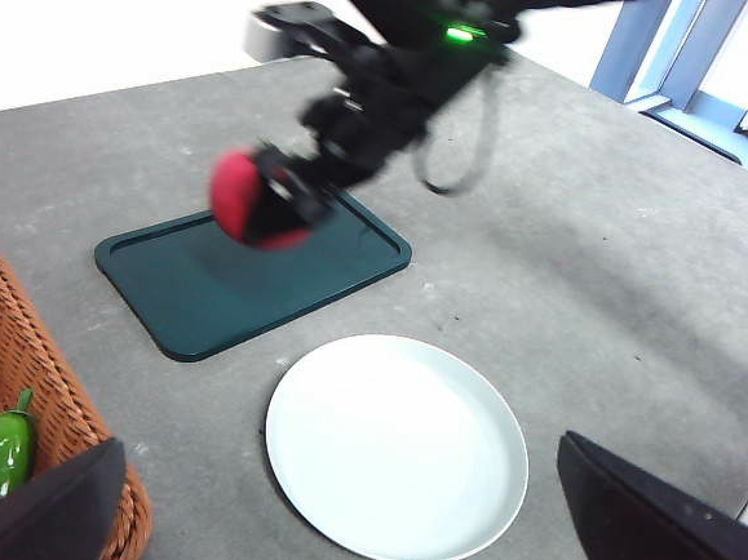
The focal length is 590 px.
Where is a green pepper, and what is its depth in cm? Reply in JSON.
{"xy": [5, 445], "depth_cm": 34.1}
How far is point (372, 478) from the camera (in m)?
0.408
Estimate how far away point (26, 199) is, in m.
0.572
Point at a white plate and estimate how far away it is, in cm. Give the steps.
Pixel: (395, 448)
Edges: (275, 390), (517, 510)
Size in the image = √((517 - 275)² + (510 - 390)²) = 270 px
True size ≈ 18.7 cm
Depth = focal length · true size / size in the image = 590 · 18.7 / 270 = 40.9 cm
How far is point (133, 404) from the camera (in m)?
0.425
